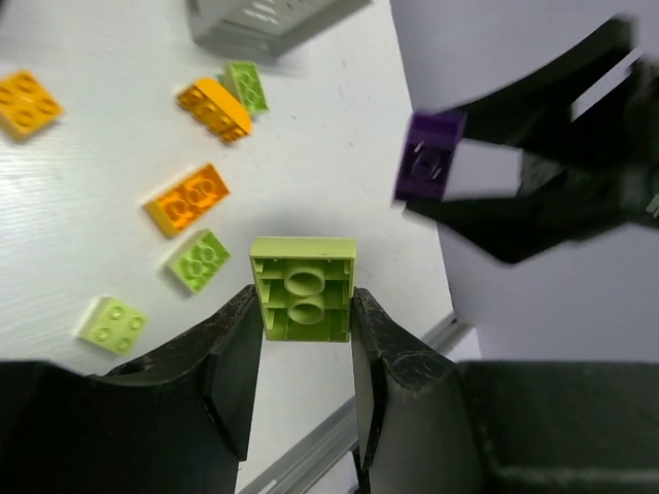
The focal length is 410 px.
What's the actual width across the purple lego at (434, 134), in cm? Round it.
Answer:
3
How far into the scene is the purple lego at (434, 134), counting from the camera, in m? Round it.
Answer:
0.25
